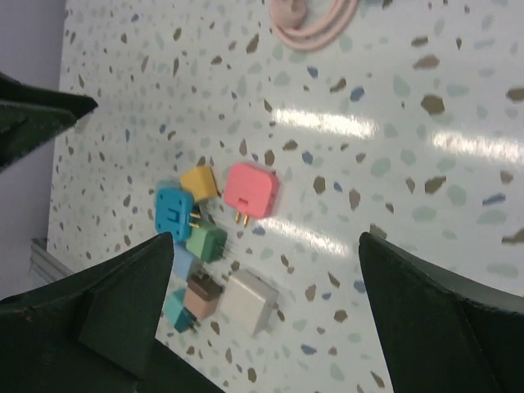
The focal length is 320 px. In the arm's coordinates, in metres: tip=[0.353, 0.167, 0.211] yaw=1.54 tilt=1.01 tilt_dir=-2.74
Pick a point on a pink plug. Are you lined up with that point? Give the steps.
Pink plug: pixel (251, 187)
Spot straight below the gripper: (379, 219)
Error right in the picture ≈ -0.140 m
Error up in the picture ≈ 0.033 m
Picture right, in the arm's axes = (cos(yaw), sin(yaw)) = (cos(1.54), sin(1.54)) = (0.031, 1.000)
Picture up, in the arm's axes = (-sin(yaw), cos(yaw)) = (-1.000, 0.031)
Move = error right * picture right + error up * picture up = -0.140 * (0.031, 1.000) + 0.033 * (-1.000, 0.031) = (-0.037, -0.139) m
Goal = tip + move = (0.353, 0.167) + (-0.037, -0.139) = (0.316, 0.028) m
Length of the move = sqrt((-0.037)^2 + (-0.139)^2) = 0.144 m
Lined up (within 0.02 m)? 0.144 >= 0.02, so no
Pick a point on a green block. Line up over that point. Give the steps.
Green block: pixel (206, 241)
Spot straight below the gripper: (379, 219)
Error right in the picture ≈ -0.205 m
Error up in the picture ≈ -0.034 m
Picture right, in the arm's axes = (cos(yaw), sin(yaw)) = (cos(1.54), sin(1.54)) = (0.031, 1.000)
Picture up, in the arm's axes = (-sin(yaw), cos(yaw)) = (-1.000, 0.031)
Move = error right * picture right + error up * picture up = -0.205 * (0.031, 1.000) + (-0.034) * (-1.000, 0.031) = (0.028, -0.206) m
Goal = tip + move = (0.353, 0.167) + (0.028, -0.206) = (0.381, -0.039) m
Length of the move = sqrt(0.028^2 + (-0.206)^2) = 0.208 m
Lined up before moving (within 0.02 m)? 0.208 >= 0.02, so no
